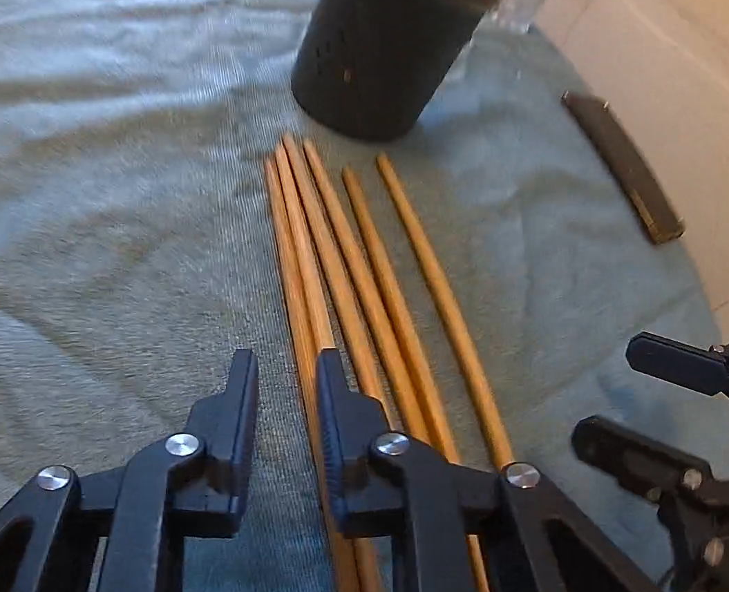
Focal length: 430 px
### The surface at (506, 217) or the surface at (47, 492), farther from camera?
the surface at (506, 217)

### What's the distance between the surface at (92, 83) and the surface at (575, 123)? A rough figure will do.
375 millimetres

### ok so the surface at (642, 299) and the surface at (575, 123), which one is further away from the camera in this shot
the surface at (575, 123)

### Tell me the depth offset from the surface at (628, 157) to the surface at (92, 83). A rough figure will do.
-167 millimetres

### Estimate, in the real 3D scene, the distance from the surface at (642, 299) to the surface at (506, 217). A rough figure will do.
130 millimetres

